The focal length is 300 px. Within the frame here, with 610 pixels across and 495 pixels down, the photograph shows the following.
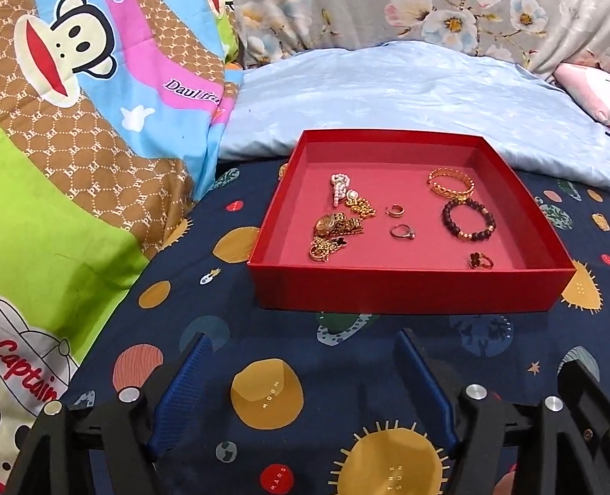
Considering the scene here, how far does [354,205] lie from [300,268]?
0.144m

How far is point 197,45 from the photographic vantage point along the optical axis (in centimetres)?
51.4

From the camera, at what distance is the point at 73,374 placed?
0.187 meters

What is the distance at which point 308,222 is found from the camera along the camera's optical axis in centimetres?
29.0

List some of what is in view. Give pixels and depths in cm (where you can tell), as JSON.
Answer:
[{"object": "pale blue quilt", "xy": [396, 102], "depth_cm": 46.3}, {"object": "planet-print bedspread", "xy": [267, 394], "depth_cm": 16.8}, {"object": "gold chain", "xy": [360, 207]}]

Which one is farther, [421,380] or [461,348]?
[461,348]

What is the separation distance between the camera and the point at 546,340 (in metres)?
0.160

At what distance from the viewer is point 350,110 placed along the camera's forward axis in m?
0.438

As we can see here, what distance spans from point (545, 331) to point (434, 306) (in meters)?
0.103

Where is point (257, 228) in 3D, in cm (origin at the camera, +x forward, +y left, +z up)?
(29.4, 4.7, 1.9)

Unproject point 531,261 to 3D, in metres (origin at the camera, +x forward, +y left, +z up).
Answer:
(0.208, -0.203, -0.011)

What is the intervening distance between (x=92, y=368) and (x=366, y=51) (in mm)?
1129

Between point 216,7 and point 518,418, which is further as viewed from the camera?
point 216,7

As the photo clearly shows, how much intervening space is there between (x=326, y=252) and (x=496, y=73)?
3.212 ft

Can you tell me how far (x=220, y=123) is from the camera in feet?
1.397

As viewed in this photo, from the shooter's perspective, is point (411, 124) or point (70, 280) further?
point (411, 124)

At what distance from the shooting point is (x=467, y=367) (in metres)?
0.161

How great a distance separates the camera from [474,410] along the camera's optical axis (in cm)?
6.1
